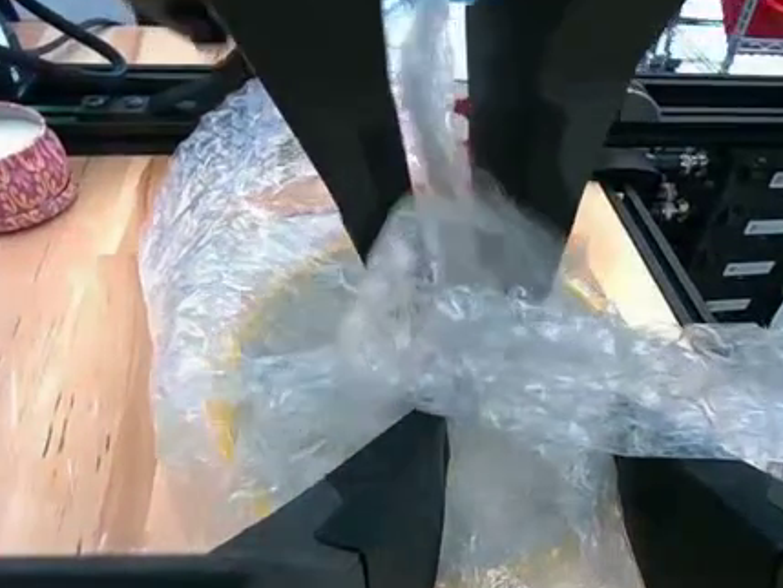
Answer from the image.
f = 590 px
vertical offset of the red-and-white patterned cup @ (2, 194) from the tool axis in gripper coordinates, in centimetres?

up 2.1

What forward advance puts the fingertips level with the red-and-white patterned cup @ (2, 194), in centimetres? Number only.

17.1

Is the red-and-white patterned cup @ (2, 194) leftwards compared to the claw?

yes

